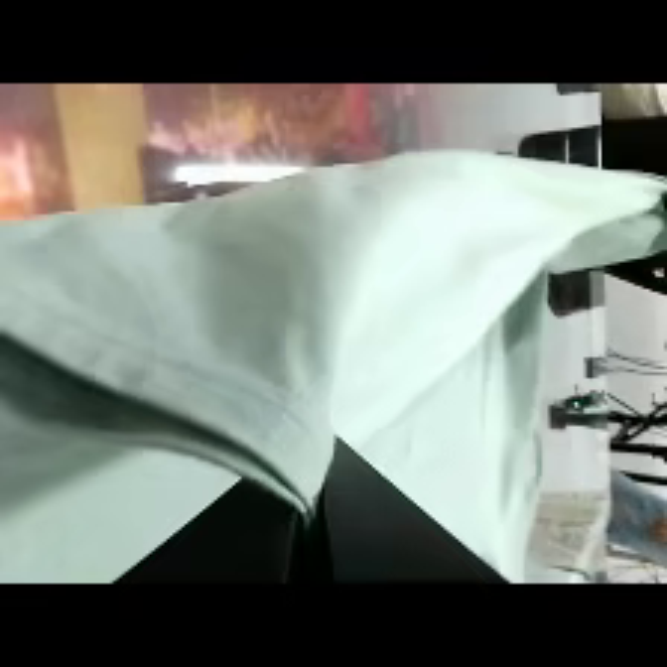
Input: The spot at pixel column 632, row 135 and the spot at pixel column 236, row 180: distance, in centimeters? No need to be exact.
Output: 149
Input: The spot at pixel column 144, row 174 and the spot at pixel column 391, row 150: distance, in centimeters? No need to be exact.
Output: 22
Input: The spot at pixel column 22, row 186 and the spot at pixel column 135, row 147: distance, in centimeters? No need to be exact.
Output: 5
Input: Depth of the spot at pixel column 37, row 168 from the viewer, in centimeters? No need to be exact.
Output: 23
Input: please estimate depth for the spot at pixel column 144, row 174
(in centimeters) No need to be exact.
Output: 27
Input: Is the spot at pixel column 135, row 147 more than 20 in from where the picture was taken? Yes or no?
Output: No.
